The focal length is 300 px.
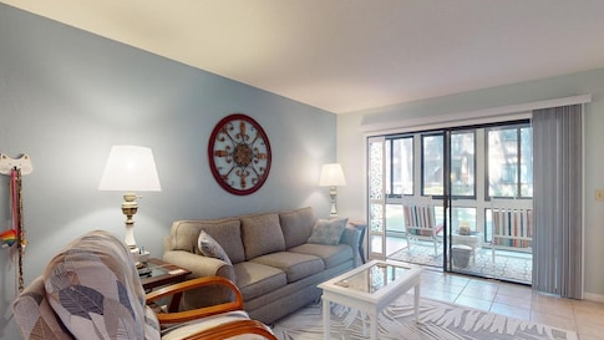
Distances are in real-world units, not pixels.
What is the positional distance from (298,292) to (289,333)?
40cm

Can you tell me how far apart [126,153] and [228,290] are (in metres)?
1.23

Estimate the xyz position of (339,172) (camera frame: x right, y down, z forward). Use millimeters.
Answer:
(531, 46, 4403)

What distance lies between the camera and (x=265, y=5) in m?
1.97

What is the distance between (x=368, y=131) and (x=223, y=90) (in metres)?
2.30

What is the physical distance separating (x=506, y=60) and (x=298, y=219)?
269 cm

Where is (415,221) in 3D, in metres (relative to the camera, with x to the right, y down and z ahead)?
(1.81, 0.83, 4.87)

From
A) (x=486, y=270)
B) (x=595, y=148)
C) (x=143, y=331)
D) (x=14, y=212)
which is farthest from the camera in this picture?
(x=486, y=270)

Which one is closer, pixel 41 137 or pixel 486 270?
pixel 41 137

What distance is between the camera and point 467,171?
4.80 metres

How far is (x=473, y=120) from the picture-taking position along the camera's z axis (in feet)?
12.6

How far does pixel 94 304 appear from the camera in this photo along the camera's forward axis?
99cm

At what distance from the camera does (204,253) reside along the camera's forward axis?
2.35 metres

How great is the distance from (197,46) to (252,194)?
1716 millimetres

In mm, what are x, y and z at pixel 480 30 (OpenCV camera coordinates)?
(1330, -1043, 2353)

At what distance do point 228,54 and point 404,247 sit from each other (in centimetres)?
436

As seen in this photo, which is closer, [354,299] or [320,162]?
[354,299]

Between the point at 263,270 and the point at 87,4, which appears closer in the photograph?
the point at 87,4

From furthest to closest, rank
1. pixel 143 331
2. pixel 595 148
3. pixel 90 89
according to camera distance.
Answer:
pixel 595 148 → pixel 90 89 → pixel 143 331

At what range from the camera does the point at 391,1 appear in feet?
6.45

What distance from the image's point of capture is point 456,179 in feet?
15.9

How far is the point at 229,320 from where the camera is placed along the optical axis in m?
1.52

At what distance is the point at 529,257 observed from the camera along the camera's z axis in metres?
4.58
